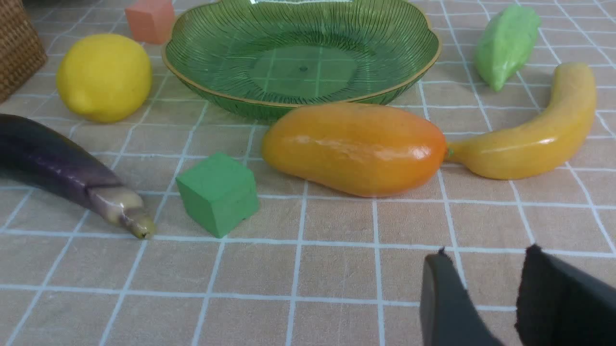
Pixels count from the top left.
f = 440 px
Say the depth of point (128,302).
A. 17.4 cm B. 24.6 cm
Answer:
B. 24.6 cm
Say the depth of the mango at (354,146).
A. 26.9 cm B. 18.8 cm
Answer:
A. 26.9 cm
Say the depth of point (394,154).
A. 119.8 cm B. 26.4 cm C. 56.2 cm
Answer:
B. 26.4 cm
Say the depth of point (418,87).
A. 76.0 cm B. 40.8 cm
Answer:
B. 40.8 cm
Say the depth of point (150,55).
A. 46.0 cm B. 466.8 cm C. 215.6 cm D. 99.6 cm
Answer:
A. 46.0 cm
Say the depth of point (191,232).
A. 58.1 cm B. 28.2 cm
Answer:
B. 28.2 cm
